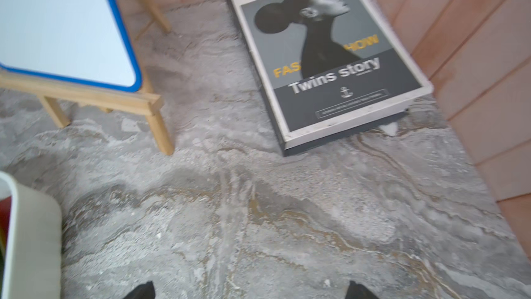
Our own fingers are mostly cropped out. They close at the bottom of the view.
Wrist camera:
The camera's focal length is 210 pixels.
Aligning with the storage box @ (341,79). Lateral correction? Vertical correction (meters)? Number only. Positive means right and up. +0.106, +0.074
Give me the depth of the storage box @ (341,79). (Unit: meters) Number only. 0.250
